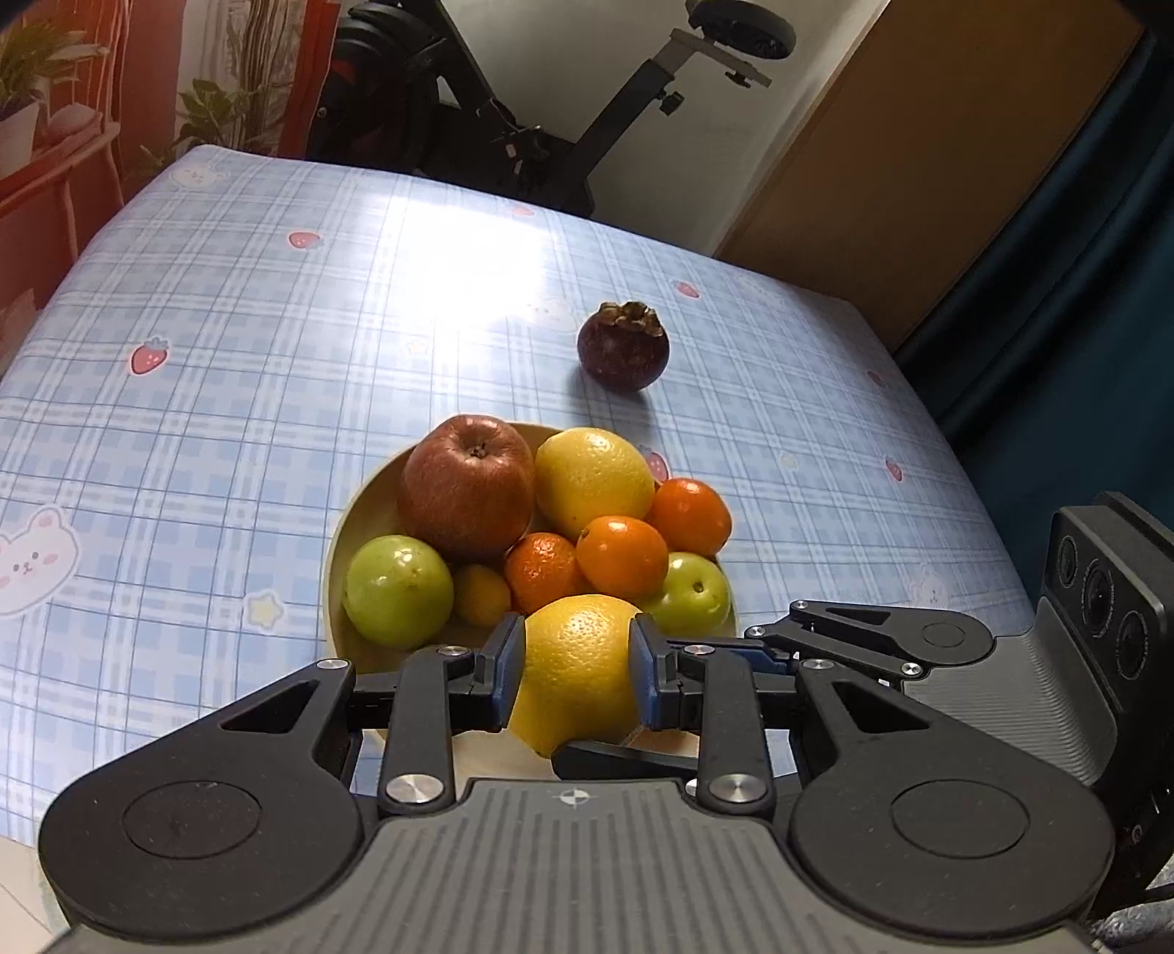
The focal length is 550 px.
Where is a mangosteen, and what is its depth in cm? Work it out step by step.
Position in the image: (621, 346)
Opposite edges: (590, 316), (660, 375)
Size in pixels = √((660 - 590)² + (375 - 316)²) = 92 px
Physical size ≈ 5.5 cm
Distance from the camera = focal length × physical size / size in pixels = 550 × 5.5 / 92 = 32.9 cm
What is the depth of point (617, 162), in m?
1.12
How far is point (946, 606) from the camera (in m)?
0.36
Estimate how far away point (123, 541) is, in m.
0.17
